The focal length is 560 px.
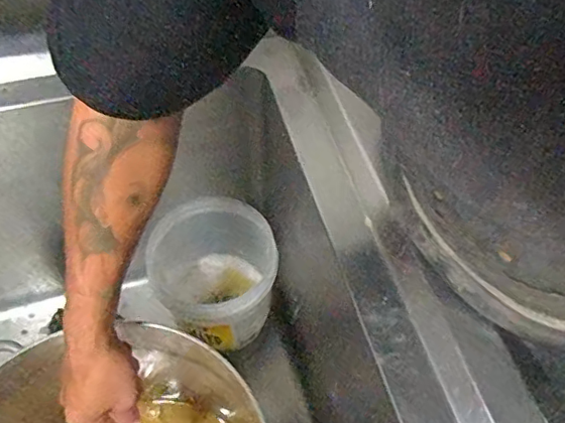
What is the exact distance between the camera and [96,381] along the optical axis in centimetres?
49.4

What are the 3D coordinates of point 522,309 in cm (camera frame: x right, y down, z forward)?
(16.3, 6.7, 38.3)

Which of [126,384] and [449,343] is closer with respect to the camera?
[449,343]

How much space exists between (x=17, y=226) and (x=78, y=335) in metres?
0.360

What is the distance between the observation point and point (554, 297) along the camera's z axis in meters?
0.337

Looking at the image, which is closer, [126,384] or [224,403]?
[126,384]

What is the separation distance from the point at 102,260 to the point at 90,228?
30mm

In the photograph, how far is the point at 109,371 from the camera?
1.625 feet

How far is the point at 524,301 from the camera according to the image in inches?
14.55

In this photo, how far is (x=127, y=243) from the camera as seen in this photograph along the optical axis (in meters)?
0.460

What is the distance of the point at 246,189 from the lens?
77.0cm

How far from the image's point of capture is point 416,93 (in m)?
0.317

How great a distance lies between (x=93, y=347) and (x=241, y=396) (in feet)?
1.025

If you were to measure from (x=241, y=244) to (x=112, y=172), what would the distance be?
467 millimetres

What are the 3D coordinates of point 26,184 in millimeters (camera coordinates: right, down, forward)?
(-318, -33, 703)

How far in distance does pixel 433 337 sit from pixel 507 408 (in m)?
0.072

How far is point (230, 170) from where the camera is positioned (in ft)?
2.497

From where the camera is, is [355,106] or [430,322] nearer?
[430,322]

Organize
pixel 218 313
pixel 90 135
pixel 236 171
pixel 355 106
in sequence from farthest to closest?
1. pixel 236 171
2. pixel 218 313
3. pixel 355 106
4. pixel 90 135

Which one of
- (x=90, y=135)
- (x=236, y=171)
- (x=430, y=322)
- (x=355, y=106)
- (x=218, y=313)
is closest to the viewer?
(x=90, y=135)

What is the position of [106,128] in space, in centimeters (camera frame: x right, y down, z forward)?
(-12.6, -6.0, 40.4)

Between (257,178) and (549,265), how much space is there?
496mm

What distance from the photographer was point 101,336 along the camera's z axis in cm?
48.0
